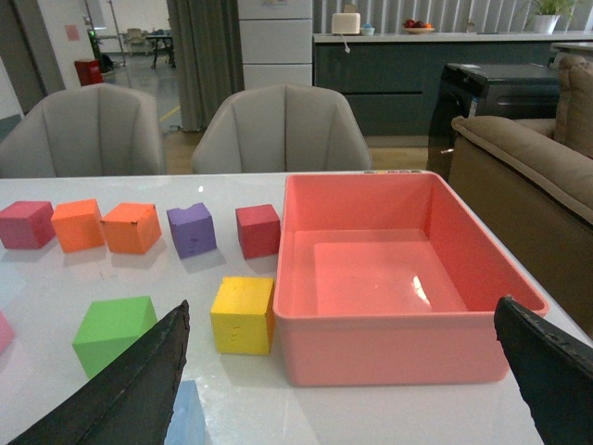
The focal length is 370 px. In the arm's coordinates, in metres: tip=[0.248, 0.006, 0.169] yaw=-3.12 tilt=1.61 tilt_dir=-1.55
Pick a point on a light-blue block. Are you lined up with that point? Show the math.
Light-blue block: at (186, 430)
Spot straight below the gripper: below the picture
Offset right in the picture ~ -0.097 m
Offset up in the picture ~ 0.093 m
Picture right, in the arm's axes = (cos(yaw), sin(yaw)) = (cos(-3.12), sin(-3.12)) = (-1.000, -0.022)
Picture up, in the arm's axes = (-sin(yaw), cos(yaw)) = (0.022, -1.000)
Move = offset right * picture right + offset up * picture up = -0.097 * (-1.000, -0.022) + 0.093 * (0.022, -1.000) = (0.099, -0.091) m
New position = tip + move = (0.248, 0.006) + (0.099, -0.091) = (0.347, -0.085) m
Length of the move = sqrt(0.099**2 + (-0.091)**2) = 0.134 m
Lined up (within 0.02 m)? 0.134 >= 0.02, so no
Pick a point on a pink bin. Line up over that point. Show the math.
Pink bin: at (392, 280)
Spot straight below the gripper: below the picture
Offset right in the picture ~ 0.118 m
Offset up in the picture ~ 0.350 m
Picture right, in the arm's axes = (cos(yaw), sin(yaw)) = (cos(-3.12), sin(-3.12)) = (-1.000, -0.022)
Picture up, in the arm's axes = (-sin(yaw), cos(yaw)) = (0.022, -1.000)
Move = offset right * picture right + offset up * picture up = 0.118 * (-1.000, -0.022) + 0.350 * (0.022, -1.000) = (-0.110, -0.353) m
New position = tip + move = (0.248, 0.006) + (-0.110, -0.353) = (0.138, -0.347) m
Length of the move = sqrt((-0.110)**2 + (-0.353)**2) = 0.370 m
Lined up before the move (within 0.02 m)? 0.370 >= 0.02, so no
